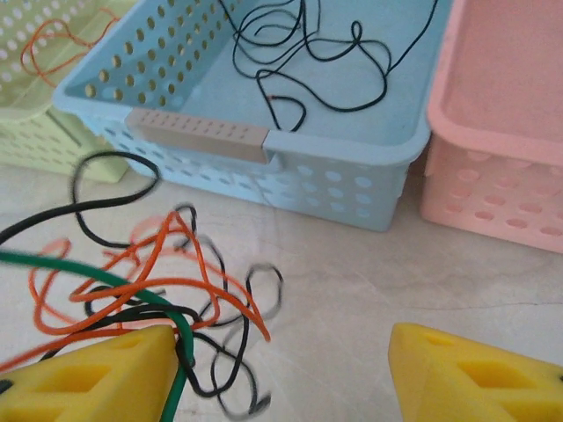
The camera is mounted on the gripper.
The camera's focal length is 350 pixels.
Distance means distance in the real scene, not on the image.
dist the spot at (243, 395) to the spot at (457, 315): 0.12 metres
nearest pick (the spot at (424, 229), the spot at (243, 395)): The spot at (243, 395)
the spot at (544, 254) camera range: 0.18 metres
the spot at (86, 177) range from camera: 0.27 metres
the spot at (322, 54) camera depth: 0.30 metres
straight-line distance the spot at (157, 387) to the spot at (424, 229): 0.17 metres
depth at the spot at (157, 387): 0.08 metres
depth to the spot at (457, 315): 0.18 metres
